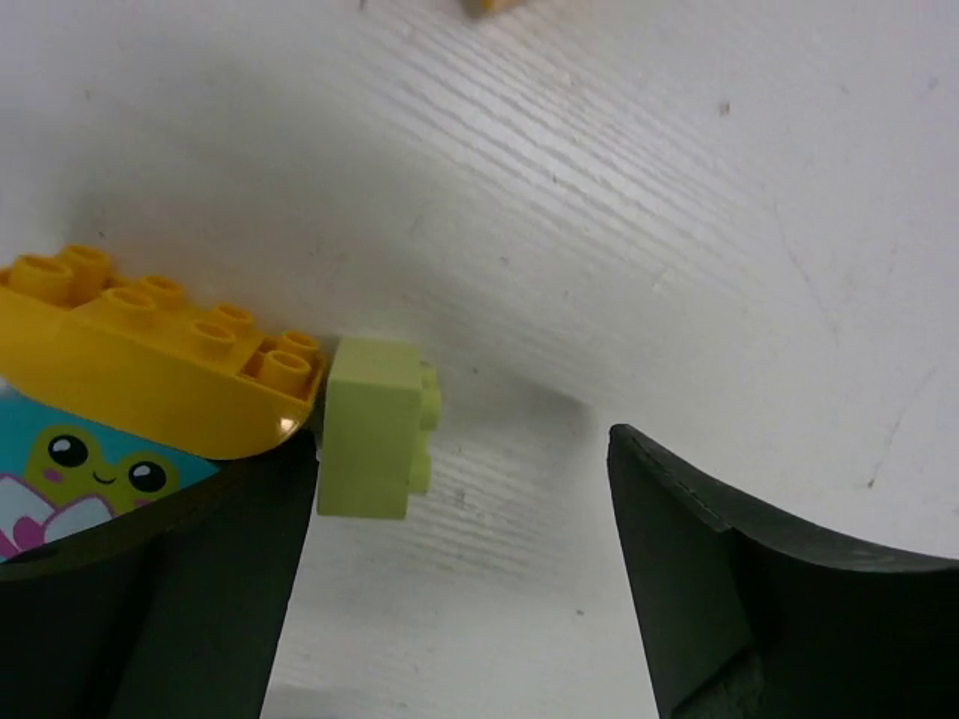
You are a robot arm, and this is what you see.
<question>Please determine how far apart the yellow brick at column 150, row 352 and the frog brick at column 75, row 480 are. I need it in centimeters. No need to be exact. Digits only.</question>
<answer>3</answer>
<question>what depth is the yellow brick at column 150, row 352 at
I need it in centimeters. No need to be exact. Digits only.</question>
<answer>11</answer>
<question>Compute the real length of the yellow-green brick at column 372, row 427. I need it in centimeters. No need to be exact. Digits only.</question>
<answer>4</answer>
